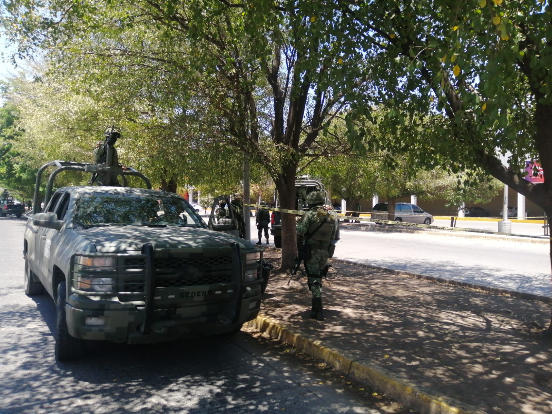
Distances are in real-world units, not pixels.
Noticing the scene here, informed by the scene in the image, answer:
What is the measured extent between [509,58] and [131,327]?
4174mm

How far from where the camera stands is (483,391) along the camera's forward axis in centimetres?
384

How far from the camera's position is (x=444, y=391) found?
3803 millimetres

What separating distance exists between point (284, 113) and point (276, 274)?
4.15 m

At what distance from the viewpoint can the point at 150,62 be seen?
919 cm

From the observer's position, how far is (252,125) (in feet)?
29.4

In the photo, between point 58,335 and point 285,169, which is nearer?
point 58,335

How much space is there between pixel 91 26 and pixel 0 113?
33.9 m

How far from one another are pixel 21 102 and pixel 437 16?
2793 centimetres

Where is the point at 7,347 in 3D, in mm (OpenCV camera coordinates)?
(-3129, 1632, 4988)

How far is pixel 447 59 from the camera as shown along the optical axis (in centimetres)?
449

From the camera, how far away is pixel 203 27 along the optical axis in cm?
739

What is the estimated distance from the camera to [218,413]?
360 cm

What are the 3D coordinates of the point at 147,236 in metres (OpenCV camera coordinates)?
(-1.36, 0.31, 4.51)

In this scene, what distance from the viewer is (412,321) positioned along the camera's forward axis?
6027 mm

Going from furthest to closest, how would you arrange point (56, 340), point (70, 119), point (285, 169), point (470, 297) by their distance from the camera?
point (70, 119) → point (285, 169) → point (470, 297) → point (56, 340)

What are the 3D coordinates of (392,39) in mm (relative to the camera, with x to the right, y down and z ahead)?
(1659, -2374, 6090)

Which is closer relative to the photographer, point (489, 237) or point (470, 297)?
point (470, 297)

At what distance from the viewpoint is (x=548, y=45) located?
502 cm

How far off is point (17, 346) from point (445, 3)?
642cm

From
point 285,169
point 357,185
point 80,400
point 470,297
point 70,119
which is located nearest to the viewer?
point 80,400

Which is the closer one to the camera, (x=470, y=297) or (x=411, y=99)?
(x=411, y=99)

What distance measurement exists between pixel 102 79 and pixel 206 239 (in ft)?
20.3
